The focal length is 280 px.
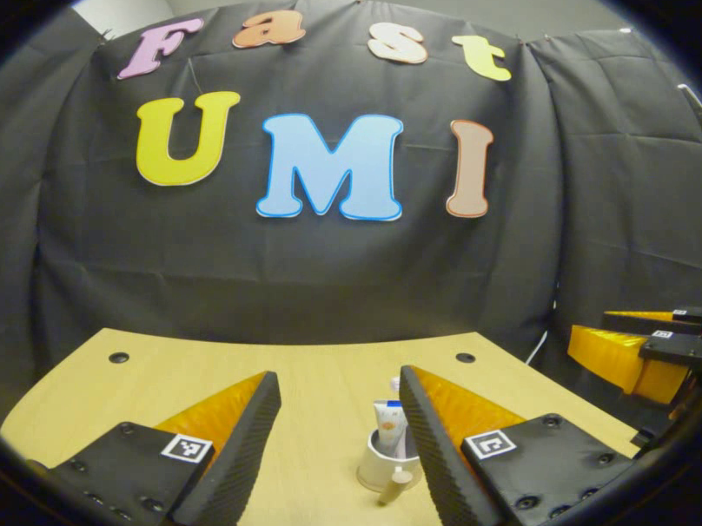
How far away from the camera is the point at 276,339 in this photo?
63.2 cm

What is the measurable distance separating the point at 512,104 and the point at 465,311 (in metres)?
0.682

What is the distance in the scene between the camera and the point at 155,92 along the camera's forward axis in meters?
0.446

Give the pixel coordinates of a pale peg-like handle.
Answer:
(394, 487)

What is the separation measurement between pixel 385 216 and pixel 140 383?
652 mm

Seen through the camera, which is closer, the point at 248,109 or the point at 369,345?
the point at 248,109

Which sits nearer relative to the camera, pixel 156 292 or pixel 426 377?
pixel 426 377

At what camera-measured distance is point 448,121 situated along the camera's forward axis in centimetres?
59.9

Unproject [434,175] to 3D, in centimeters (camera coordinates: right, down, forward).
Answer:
(20.7, -24.1, 62.8)

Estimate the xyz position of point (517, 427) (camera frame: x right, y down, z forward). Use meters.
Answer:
(0.057, 0.063, 0.065)

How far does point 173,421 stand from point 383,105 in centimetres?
71.7

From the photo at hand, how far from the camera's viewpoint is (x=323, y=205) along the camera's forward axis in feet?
1.928

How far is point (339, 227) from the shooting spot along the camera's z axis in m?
0.618

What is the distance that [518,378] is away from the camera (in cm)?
49.7

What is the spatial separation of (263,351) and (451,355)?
45.6 cm

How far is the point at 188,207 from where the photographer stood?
0.545 metres

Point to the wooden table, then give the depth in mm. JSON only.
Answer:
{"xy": [156, 390], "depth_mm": 357}

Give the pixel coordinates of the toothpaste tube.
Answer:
(389, 424)

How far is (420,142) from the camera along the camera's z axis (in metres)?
0.604
